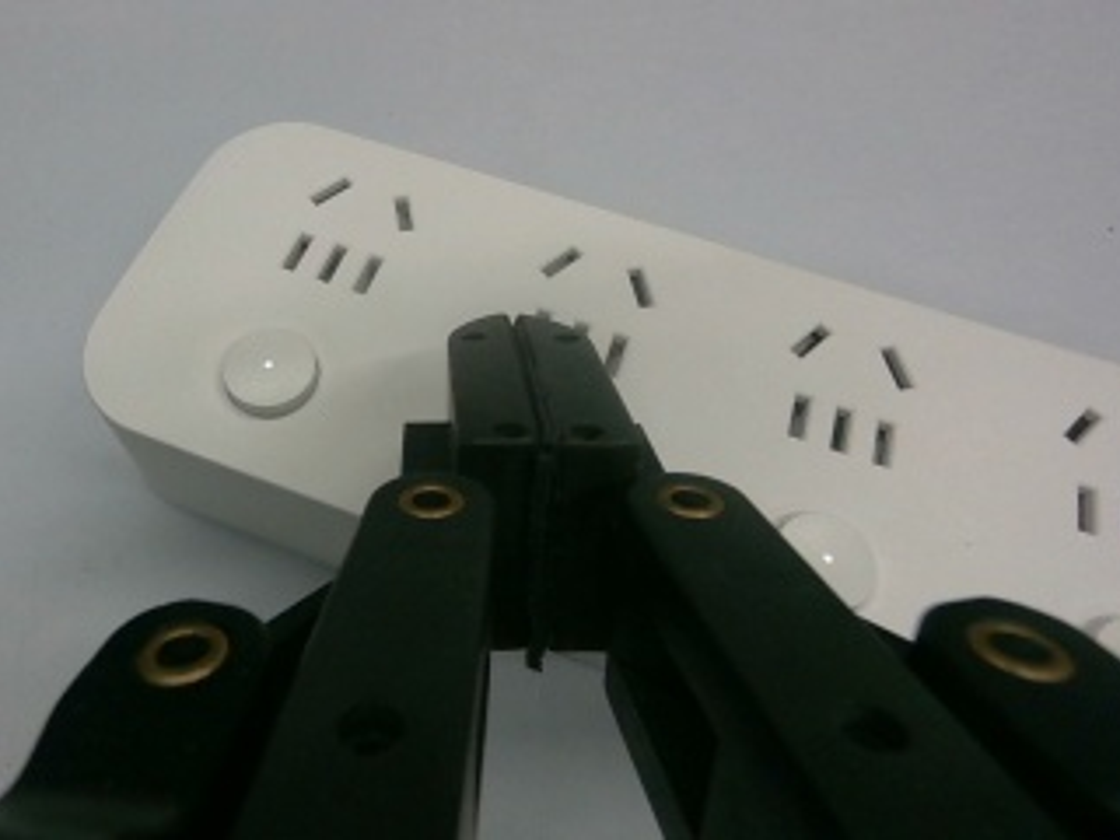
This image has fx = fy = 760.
> Where along the depth axis is the round white push button near (271, 362), counting from the camera (centimeters)? Round it. Number only.
12
